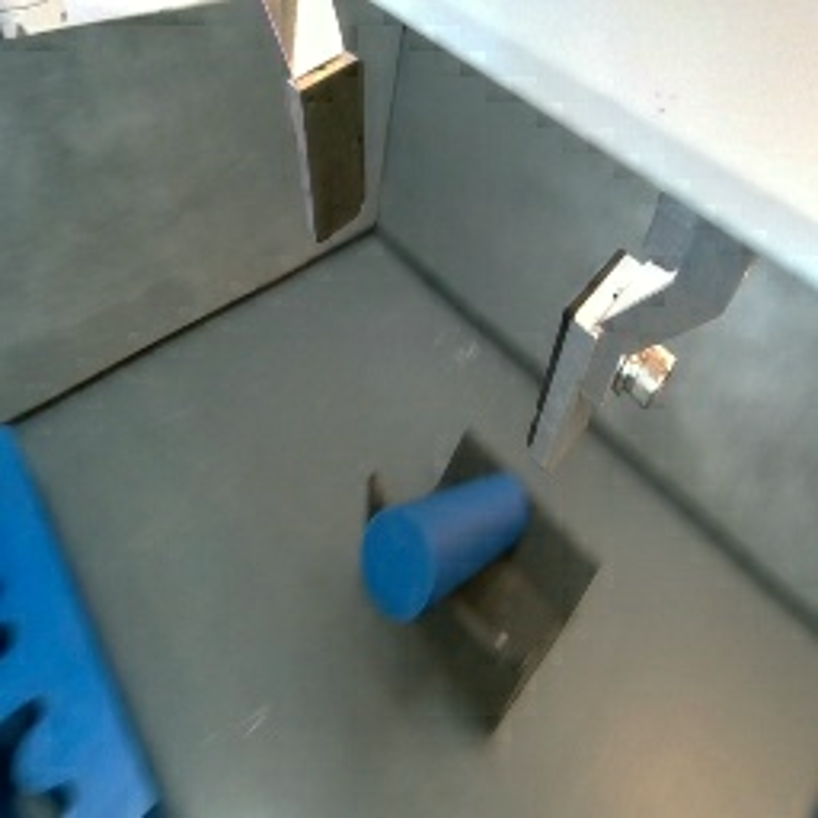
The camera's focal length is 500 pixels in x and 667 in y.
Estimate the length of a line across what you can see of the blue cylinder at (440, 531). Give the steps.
True size ≈ 4.9 cm
Edges: (419, 500), (472, 576)
Apparent size = sqrt((472 - 419)^2 + (576 - 500)^2) = 93 px
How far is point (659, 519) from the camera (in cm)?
40.4
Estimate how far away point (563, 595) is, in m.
0.34
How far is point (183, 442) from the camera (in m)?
0.40
